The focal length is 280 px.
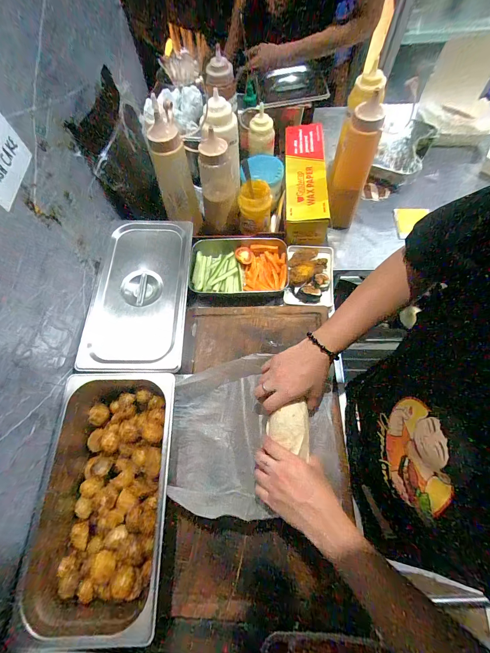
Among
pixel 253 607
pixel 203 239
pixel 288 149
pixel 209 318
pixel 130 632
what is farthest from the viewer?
pixel 288 149

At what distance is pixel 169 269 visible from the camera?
543 mm

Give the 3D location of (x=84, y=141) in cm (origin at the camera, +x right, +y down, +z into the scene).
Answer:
(-27.5, -31.8, 46.5)

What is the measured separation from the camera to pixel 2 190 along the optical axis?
0.320 metres

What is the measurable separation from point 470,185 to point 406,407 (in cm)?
78.3

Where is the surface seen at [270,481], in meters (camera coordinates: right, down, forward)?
(0.035, 0.211, 0.389)

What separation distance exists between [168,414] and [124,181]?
1.508 ft

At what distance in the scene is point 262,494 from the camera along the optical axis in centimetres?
39.9

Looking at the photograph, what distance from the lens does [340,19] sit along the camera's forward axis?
0.707 metres

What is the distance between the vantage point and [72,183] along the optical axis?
449 millimetres

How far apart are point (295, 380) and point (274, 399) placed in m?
0.045

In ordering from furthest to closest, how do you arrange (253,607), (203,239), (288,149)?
(288,149) > (203,239) > (253,607)

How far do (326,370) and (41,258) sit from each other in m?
0.444

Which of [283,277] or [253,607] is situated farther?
[283,277]

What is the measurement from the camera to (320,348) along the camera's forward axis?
0.425m

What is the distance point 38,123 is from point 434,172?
35.90 inches

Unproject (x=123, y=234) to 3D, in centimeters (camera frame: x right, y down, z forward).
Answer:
(-24.3, -18.7, 55.1)

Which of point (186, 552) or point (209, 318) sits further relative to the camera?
point (209, 318)

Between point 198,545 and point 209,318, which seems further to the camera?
point 209,318

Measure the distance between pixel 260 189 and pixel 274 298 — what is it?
0.826 ft

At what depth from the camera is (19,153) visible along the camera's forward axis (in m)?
0.342

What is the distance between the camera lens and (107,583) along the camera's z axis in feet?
1.284

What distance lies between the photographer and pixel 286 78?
2.485 ft
